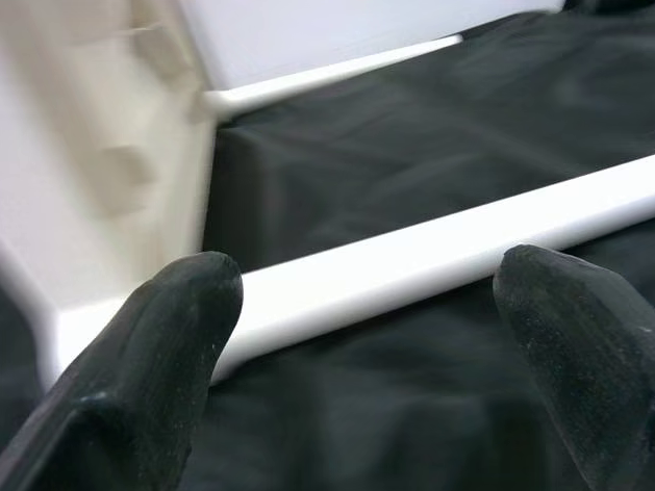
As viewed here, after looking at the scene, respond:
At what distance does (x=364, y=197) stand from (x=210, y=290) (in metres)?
0.200

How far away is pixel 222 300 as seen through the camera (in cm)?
8.7

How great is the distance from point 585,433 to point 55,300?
0.173 meters

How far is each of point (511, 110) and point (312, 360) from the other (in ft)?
0.934

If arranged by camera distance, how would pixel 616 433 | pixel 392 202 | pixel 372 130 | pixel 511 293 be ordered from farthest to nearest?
pixel 372 130 > pixel 392 202 > pixel 511 293 > pixel 616 433

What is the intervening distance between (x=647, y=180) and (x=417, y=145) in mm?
164

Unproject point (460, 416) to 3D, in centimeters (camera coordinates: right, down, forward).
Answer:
(4.9, 6.3, 15.3)

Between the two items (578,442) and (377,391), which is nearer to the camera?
(578,442)

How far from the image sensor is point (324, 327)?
0.176 metres

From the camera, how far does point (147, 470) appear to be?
62 mm

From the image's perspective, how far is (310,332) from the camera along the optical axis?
0.578ft

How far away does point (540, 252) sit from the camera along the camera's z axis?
0.088 metres

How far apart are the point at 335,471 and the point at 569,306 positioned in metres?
0.112

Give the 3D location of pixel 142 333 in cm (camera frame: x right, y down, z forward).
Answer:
(-2.9, 1.4, 6.5)

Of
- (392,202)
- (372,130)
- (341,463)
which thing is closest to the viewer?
(341,463)

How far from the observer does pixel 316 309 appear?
175mm

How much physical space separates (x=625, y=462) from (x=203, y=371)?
7.0 cm

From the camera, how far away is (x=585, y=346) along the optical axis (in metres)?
0.068

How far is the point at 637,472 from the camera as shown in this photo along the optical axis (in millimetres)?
59

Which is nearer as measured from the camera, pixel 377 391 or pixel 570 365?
pixel 570 365

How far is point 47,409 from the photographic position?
0.056m

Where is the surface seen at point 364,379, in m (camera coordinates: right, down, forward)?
(0.014, 0.051, 0.159)

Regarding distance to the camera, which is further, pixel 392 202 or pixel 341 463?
pixel 392 202
